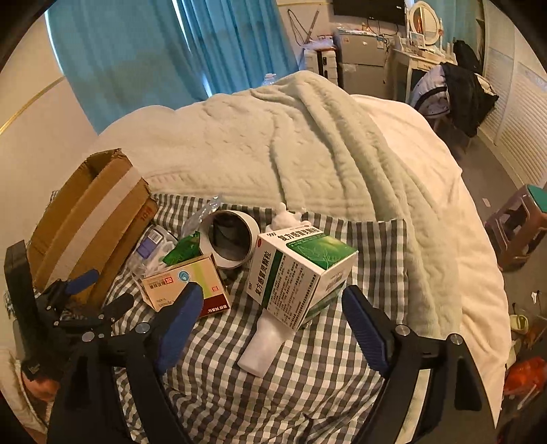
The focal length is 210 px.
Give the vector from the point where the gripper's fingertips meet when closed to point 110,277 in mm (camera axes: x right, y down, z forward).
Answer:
(-271, 44, 138)

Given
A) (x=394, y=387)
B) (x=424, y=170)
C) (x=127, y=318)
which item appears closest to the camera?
(x=394, y=387)

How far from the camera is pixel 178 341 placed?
7.7 centimetres

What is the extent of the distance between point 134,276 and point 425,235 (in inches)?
18.33

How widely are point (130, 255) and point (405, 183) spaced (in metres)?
0.50

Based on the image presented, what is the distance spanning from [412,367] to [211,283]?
22.5 cm

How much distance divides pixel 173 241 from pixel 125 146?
40.2 cm

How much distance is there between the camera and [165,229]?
33.0 cm

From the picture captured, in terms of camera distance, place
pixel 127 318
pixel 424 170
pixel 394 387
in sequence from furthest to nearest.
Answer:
pixel 424 170
pixel 127 318
pixel 394 387

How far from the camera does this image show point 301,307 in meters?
0.18

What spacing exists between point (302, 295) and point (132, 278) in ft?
0.89

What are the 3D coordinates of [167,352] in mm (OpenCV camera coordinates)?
(-42, 49, 65)

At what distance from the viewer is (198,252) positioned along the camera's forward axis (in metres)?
0.27

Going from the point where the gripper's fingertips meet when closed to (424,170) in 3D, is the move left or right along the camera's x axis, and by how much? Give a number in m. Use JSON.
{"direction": "right", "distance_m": 0.342}

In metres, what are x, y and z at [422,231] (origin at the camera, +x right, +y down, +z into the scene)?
(0.235, 0.003, 0.270)

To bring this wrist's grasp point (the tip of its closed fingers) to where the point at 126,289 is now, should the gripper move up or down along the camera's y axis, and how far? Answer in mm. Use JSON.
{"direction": "down", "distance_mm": 60}

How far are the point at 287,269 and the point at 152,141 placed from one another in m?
0.54

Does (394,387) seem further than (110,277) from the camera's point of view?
No

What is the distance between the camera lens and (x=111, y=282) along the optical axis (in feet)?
0.88

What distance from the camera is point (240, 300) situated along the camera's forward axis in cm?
25.5

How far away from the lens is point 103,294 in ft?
0.83

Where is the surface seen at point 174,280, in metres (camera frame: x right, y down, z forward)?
(-0.119, 0.062, 0.231)

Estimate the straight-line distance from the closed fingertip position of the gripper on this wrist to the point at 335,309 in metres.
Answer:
0.15

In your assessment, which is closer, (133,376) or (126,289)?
(133,376)

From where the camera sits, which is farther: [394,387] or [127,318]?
[127,318]

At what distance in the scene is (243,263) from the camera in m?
0.27

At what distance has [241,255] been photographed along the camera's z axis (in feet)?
0.91
